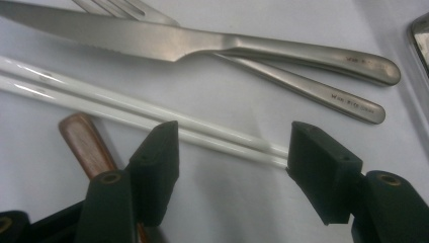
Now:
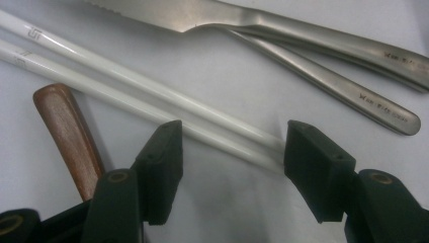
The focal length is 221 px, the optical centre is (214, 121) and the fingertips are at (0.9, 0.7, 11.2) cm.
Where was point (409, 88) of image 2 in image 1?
[371, 84]
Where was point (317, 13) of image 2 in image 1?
[286, 30]
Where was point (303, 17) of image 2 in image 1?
[275, 35]
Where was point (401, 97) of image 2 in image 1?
[366, 92]
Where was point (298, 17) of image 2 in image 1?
[271, 35]
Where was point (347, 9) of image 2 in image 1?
[310, 24]
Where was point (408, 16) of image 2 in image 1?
[361, 24]
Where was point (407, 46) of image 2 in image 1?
[364, 49]
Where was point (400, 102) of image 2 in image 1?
[365, 97]
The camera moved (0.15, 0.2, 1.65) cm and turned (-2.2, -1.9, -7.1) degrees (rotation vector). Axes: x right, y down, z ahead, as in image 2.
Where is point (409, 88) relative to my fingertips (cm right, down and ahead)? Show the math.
Same point in image 1: (371, 84)
Lens distortion: small
Without the rotation = (371, 84) rotated by (2.2, 1.9, 7.1) degrees = (387, 95)
Parallax in x = 387 - 409 = -22 px
Pixels from centre = 387 - 214 = 173 px
Depth = (focal length * move right - pixels from centre * move ahead) / parallax = (221 * 0.15 - 173 * 1.65) / (-22) = (33.15 - 285.45) / (-22) = -252.3 / (-22) = 11.5 cm
Right of the camera ~ 10.3 cm
Down from the camera ~ -1.7 cm
Offset = (right, down, depth) - fingertips = (10.3, -1.7, 11.5) - (0.9, 0.7, 11.2) = (9.4, -2.4, 0.3) cm
Between the fingers? no
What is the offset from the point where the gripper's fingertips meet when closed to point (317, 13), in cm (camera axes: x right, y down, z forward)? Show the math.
Same point in image 1: (286, 30)
Lens distortion: small
Without the rotation = (286, 30) rotated by (2.2, 1.9, 7.1) degrees = (307, 29)
Parallax in y = 29 - 13 = 16 px
Pixels from centre = 29 - 121 = -92 px
Depth = (focal length * move down - pixels from centre * move ahead) / parallax = (221 * 0.2 - (-92) * 1.65) / 16 = (44.2 - (-151.8)) / 16 = 196 / 16 = 12.2 cm
Right of the camera = (x - centre x) * depth / focal length = (317 - 214) * 12.2 / 221 = 5.7 cm
Down from the camera = (y - centre y) * depth / focal length = (13 - 121) * 12.2 / 221 = -6.0 cm
Offset = (right, down, depth) - fingertips = (5.7, -6.0, 12.2) - (0.9, 0.7, 11.2) = (4.8, -6.7, 1.0) cm
Between the fingers? no
